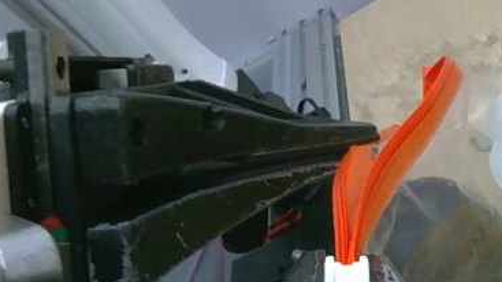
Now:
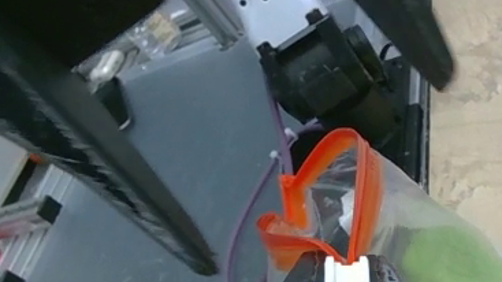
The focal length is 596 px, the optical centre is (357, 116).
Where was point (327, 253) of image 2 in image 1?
moved
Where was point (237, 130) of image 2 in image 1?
hidden
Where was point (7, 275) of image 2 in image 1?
out of view
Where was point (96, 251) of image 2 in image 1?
out of view
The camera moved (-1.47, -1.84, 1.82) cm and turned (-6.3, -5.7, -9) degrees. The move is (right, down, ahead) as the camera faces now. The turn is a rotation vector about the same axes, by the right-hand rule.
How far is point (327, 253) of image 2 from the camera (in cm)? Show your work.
Match in image 1: it moved, so can't triangulate
Depth ≈ 13.4 cm
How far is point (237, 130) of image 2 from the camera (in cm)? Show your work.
Match in image 1: hidden, so can't triangulate
Depth ≈ 69.7 cm
